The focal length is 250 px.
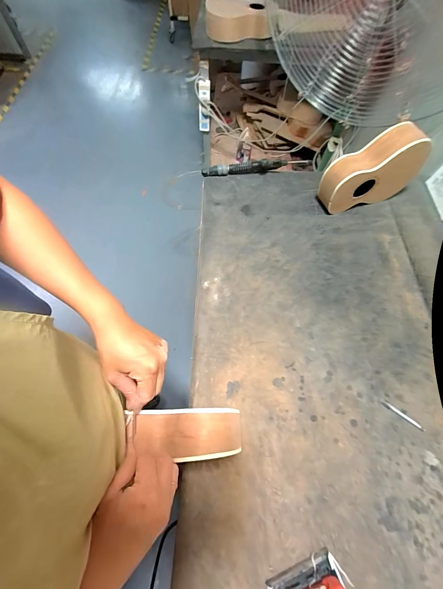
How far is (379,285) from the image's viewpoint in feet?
1.922

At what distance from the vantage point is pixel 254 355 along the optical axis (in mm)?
521

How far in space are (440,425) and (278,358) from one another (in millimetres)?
314

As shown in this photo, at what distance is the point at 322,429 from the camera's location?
46.9cm

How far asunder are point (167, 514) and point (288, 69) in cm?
138.1

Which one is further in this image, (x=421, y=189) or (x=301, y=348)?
(x=421, y=189)

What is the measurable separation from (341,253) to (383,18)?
27.17 inches

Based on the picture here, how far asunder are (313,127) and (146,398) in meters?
1.897

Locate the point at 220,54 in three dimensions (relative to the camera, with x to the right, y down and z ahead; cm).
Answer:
(-0.5, -105.9, 111.0)

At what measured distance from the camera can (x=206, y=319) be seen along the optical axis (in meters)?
0.548

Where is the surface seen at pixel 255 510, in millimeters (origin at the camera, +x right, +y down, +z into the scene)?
(55, 353, 418)

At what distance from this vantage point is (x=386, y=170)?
584 millimetres

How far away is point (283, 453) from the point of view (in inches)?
17.83

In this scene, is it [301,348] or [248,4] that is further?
[248,4]

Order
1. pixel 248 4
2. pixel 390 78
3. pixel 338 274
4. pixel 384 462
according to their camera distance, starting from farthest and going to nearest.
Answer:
1. pixel 248 4
2. pixel 390 78
3. pixel 338 274
4. pixel 384 462

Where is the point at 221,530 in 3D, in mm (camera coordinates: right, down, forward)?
(1, 373, 406)

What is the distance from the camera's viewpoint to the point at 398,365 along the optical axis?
0.516 metres

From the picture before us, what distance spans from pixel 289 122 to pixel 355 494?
1902 millimetres

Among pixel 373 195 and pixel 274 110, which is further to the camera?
pixel 274 110

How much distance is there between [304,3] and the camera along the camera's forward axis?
128.6 centimetres

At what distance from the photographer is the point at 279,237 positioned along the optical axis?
25.24 inches

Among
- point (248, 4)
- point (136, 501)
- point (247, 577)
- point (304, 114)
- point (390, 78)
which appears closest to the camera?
point (136, 501)

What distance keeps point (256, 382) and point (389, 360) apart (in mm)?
279
